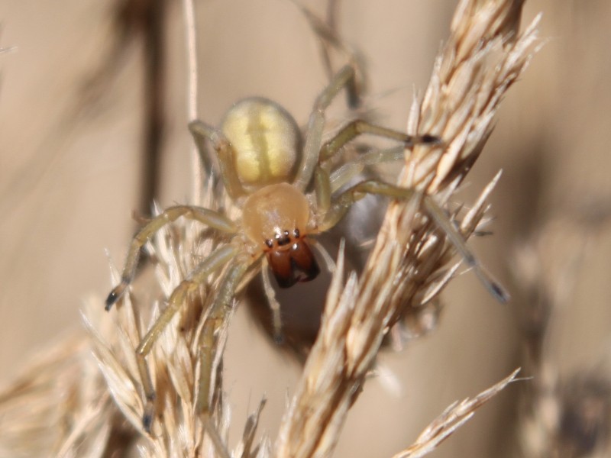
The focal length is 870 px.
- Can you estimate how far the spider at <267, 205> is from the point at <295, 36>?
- 1.6 centimeters
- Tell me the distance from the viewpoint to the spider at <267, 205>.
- 5.0 centimeters
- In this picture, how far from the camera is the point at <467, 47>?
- 3.9 centimeters
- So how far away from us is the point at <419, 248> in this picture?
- 4.0 centimeters
